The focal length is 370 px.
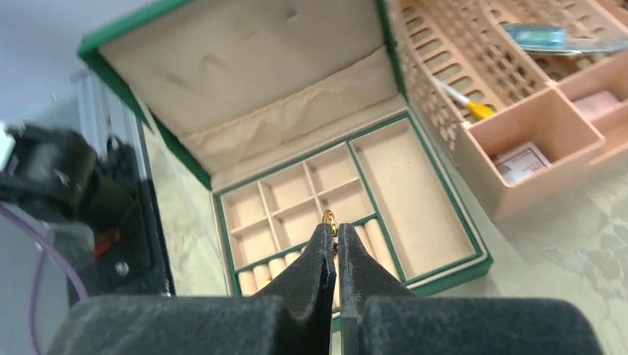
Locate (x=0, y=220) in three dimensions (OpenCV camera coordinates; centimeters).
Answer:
(-44.8, 6.3, 55.6)

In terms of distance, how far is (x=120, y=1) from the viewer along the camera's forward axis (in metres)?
0.582

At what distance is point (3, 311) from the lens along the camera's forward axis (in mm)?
481

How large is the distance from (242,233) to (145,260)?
145mm

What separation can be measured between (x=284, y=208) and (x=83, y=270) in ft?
0.932

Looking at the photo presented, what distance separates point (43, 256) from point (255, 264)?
0.337 meters

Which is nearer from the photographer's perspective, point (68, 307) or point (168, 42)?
point (168, 42)

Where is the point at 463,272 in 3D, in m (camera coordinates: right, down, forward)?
(0.122, 0.077, 0.291)

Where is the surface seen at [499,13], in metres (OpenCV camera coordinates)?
(0.225, -0.200, 0.440)

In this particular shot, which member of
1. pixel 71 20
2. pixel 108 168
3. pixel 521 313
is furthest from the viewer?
pixel 71 20

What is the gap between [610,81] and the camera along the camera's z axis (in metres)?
0.316

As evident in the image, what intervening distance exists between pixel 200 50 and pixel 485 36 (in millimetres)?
275

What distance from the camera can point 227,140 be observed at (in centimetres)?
37.3

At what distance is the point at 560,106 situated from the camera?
0.981 feet

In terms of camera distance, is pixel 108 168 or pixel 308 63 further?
pixel 108 168

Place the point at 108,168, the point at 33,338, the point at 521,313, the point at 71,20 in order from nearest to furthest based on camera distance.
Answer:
the point at 521,313 → the point at 33,338 → the point at 108,168 → the point at 71,20

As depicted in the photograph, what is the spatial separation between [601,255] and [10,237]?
0.713m

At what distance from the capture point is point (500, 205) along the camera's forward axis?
309mm

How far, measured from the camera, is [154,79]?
316mm

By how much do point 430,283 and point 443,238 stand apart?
0.047m

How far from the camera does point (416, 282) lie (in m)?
0.293

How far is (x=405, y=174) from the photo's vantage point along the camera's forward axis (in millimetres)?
358

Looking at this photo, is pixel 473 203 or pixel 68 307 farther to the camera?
pixel 68 307
